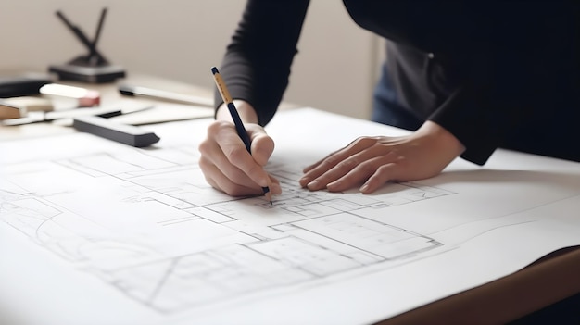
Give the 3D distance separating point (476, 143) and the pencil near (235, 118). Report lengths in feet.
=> approximately 0.9 feet
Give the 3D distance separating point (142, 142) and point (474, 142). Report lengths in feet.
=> approximately 1.3 feet
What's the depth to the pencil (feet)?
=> approximately 4.0 feet
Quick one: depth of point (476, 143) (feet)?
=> approximately 4.3 feet
